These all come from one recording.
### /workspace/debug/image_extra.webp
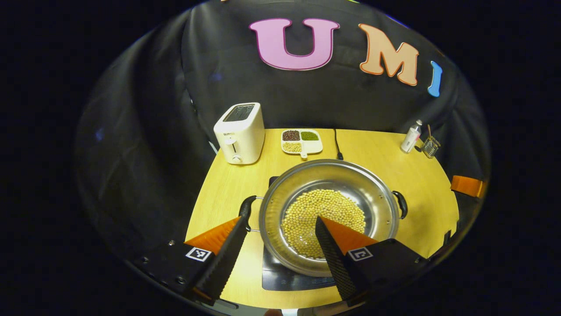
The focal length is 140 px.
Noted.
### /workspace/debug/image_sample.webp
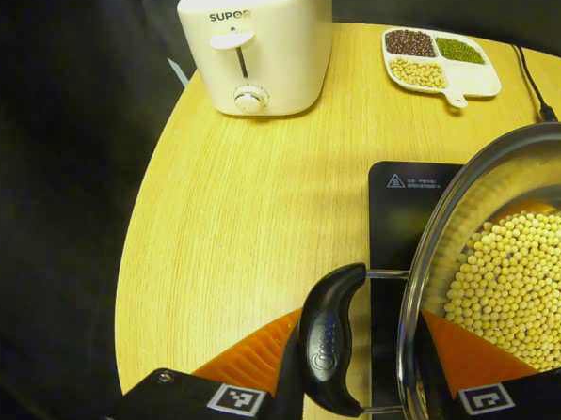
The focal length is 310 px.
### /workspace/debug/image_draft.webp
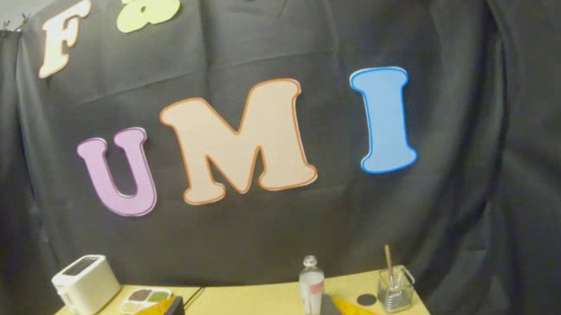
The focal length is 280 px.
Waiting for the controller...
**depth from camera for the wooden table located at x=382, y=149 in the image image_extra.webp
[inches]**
It's roughly 19.9 inches from the lens.

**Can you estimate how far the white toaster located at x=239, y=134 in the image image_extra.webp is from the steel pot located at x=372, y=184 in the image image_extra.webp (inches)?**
I get 14.5 inches.

